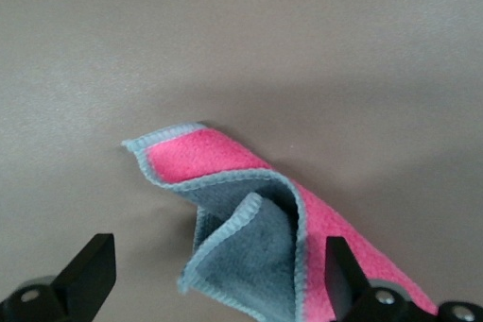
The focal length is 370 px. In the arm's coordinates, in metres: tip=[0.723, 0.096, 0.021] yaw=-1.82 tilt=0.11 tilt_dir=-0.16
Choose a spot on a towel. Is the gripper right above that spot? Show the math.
Towel: pixel (259, 237)
Spot straight below the gripper: (224, 244)
Offset right in the image ≈ 0.016 m
Offset up in the image ≈ 0.006 m
Image right, in the arm's axes = (cos(yaw), sin(yaw)) = (cos(-1.82), sin(-1.82)) = (-0.247, -0.969)
Image up, in the arm's axes = (-sin(yaw), cos(yaw)) = (0.969, -0.247)
Move = offset right × image right + offset up × image up = 0.016 × (-0.247, -0.969) + 0.006 × (0.969, -0.247) = (0.002, -0.017) m
Goal = tip + move = (0.723, 0.096) + (0.002, -0.017) = (0.725, 0.079) m
Length of the move = √(0.002² + (-0.017)²) = 0.017 m
Lined up (within 0.02 m)? 0.017 < 0.02, so yes
